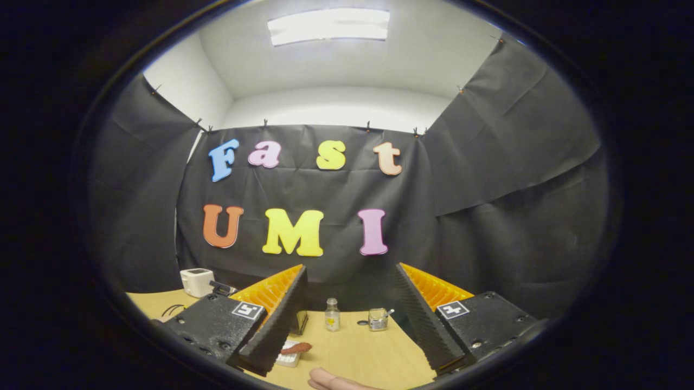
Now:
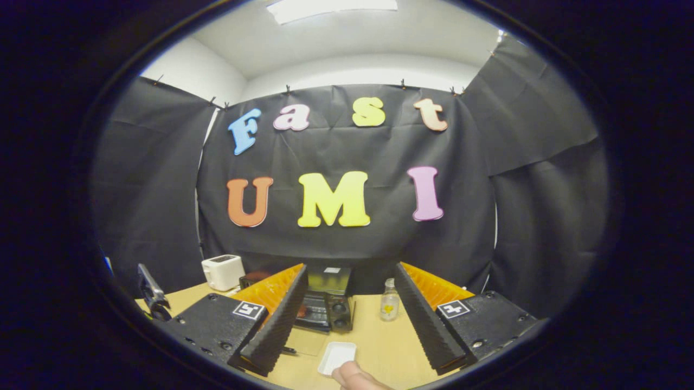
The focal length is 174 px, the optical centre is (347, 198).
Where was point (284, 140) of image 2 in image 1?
[256, 174]
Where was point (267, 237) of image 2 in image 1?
[235, 258]
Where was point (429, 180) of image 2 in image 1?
[377, 221]
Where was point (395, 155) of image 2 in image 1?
[349, 197]
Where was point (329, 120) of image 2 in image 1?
[296, 161]
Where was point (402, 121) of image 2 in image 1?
[360, 165]
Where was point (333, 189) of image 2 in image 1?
[293, 224]
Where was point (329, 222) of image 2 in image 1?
[289, 251]
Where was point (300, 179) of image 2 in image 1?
[266, 212]
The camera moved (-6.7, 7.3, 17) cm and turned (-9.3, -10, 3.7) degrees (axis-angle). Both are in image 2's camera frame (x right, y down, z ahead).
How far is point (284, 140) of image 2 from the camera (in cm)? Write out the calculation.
Match in image 1: (256, 174)
Lens distortion: too large to triangulate
Estimated depth: about 93.6 cm
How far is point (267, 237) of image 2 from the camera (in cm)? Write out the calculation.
Match in image 1: (235, 258)
Lens distortion: too large to triangulate
Estimated depth: about 82.2 cm
